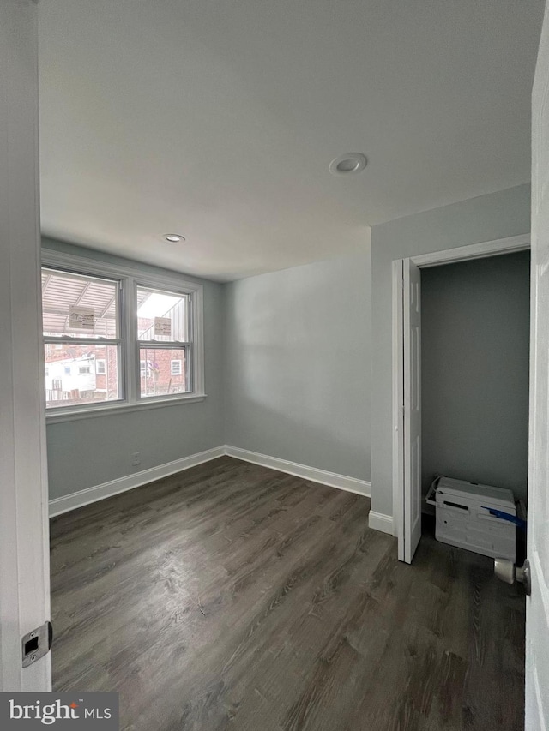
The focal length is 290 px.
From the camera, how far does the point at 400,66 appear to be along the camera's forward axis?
1.04 meters

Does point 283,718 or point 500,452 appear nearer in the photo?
point 283,718

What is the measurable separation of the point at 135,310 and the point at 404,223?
9.03 ft

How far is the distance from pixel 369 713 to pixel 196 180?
266 cm

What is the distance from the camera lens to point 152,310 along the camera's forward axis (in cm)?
343

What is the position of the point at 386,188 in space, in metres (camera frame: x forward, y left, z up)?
(1.78, -0.69, 1.09)

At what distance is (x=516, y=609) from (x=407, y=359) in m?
1.49

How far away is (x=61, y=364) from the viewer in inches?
106

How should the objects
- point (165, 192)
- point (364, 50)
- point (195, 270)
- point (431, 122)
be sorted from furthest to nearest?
point (195, 270)
point (165, 192)
point (431, 122)
point (364, 50)

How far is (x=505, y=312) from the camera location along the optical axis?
87.9 inches

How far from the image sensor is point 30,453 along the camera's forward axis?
55 centimetres

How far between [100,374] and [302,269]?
8.07 ft

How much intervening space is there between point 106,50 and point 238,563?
264cm

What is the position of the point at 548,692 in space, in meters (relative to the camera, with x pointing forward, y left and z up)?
(0.45, -0.43, -0.51)

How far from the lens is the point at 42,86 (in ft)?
3.61

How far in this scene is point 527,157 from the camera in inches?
58.6

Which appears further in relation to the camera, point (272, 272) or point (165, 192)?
point (272, 272)

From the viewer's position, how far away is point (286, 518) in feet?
8.24

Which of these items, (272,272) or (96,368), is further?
(272,272)

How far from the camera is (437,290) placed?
248cm

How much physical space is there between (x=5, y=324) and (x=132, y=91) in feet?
3.85

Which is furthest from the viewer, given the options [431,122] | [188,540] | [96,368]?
[96,368]

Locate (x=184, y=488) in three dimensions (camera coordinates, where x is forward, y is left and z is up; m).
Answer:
(3.11, 0.96, -1.33)
